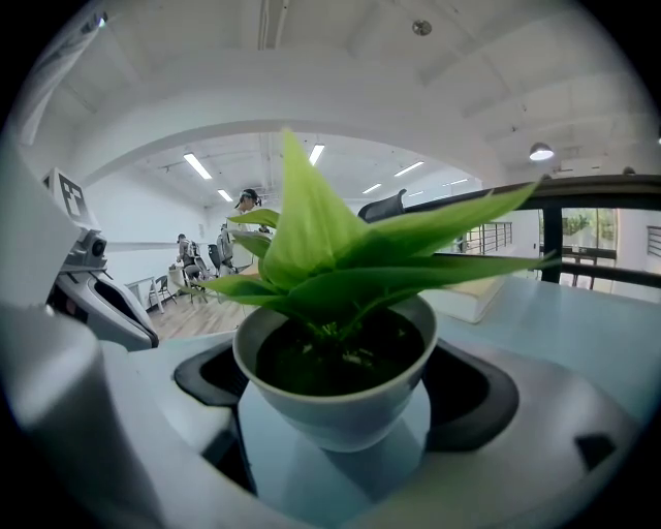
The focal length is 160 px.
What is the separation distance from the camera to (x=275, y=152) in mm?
3527

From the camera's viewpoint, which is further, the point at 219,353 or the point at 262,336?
the point at 262,336

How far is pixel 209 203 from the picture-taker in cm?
499.9

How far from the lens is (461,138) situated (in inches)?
92.15

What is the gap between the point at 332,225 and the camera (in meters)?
0.084

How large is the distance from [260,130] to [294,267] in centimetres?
193.6

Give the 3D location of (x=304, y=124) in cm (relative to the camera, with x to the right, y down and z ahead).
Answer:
(-34.0, -144.2, 131.6)

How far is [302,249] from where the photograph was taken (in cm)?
8.7

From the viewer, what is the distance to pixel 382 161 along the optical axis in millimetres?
4462

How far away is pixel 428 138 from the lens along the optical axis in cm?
199.7

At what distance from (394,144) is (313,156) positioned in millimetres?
2016

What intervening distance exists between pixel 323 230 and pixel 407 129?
9.168 ft

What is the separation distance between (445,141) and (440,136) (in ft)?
0.622

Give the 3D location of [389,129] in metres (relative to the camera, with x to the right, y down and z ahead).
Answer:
(0.724, -1.781, 1.679)

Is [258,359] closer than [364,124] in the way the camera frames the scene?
Yes

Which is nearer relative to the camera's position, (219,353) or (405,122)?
(219,353)

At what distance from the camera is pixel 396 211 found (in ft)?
1.996
